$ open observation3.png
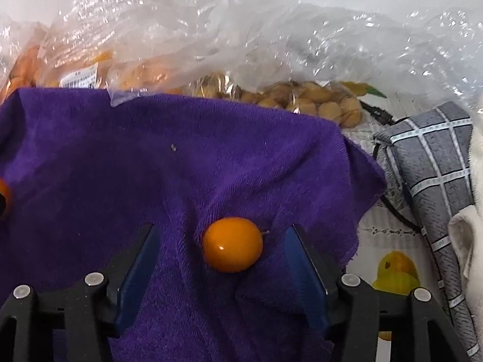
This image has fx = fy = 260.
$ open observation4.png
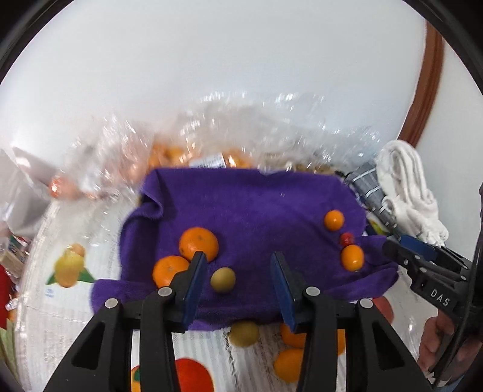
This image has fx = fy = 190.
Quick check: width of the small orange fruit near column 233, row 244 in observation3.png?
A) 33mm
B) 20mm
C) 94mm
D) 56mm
A)

